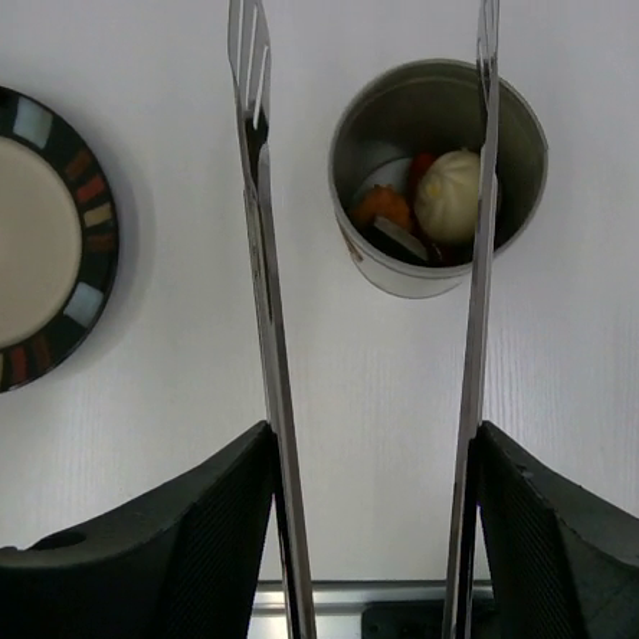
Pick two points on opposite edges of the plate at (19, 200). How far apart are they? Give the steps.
True span ≈ 20.5 cm
Edge pixels: (22, 94), (22, 384)
Span in the image = 384 − 94 = 290 px
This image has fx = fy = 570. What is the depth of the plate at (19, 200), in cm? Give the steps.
Distance = focal length × true span / span in the image = 570 × 20.5 / 290 = 40.3 cm
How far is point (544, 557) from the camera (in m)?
0.085
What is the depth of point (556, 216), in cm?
42.6
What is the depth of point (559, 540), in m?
0.078
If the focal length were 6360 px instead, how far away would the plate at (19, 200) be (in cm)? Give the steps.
Distance = focal length × true span / span in the image = 6360 × 20.5 / 290 = 449.6 cm
